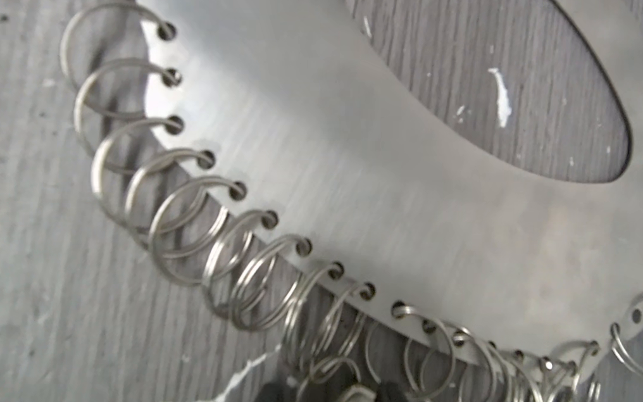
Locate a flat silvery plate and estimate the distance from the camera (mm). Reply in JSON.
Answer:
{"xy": [312, 119], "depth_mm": 105}

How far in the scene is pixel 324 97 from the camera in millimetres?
105

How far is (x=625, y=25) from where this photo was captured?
13.0 cm

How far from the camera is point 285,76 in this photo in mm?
102

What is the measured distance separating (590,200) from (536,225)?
0.022 metres

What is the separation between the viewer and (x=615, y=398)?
0.446 feet

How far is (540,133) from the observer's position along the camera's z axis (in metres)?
0.124

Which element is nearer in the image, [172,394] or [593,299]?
[172,394]

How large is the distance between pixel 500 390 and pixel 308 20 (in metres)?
0.108

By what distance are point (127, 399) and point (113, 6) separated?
81mm

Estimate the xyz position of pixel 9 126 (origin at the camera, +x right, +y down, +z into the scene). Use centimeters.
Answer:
(-6.4, -1.5, 8.8)

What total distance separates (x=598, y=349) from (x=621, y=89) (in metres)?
0.077

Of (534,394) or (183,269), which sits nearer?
(183,269)

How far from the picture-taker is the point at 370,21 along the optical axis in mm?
107

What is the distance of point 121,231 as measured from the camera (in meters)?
0.095

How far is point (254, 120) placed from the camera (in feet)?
0.331

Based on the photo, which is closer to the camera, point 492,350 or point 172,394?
point 172,394

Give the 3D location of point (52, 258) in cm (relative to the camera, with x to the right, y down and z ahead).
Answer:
(-5.6, 1.1, 9.2)
